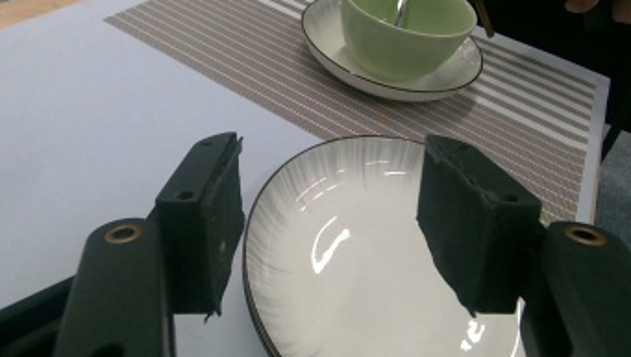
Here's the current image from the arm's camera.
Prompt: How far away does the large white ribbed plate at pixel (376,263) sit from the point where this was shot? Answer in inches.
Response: 9.5 in

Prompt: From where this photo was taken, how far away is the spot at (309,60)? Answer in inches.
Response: 15.5 in

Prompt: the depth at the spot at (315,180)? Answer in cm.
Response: 25.7 cm

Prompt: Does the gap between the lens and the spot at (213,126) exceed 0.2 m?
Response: Yep

